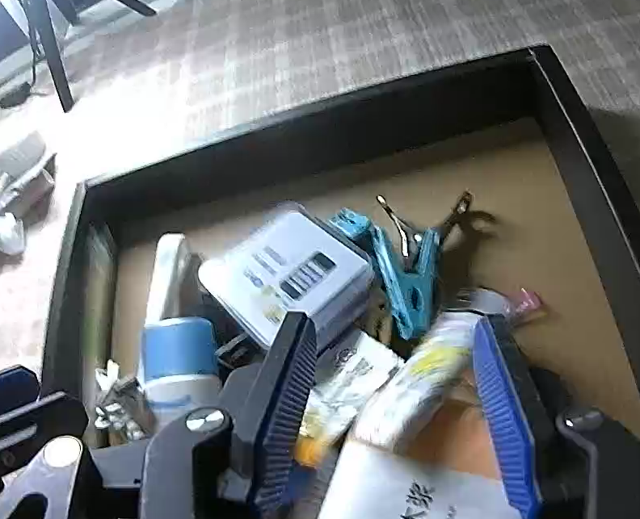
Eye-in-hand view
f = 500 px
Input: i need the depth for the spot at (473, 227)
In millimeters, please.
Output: 256 mm
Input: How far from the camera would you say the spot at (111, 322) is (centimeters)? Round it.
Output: 31 cm
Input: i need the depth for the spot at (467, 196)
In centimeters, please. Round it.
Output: 26 cm
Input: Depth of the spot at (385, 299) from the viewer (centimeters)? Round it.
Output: 24 cm
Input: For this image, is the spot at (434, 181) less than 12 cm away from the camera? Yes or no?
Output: no
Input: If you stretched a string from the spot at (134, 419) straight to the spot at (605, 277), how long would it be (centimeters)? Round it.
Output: 23 cm
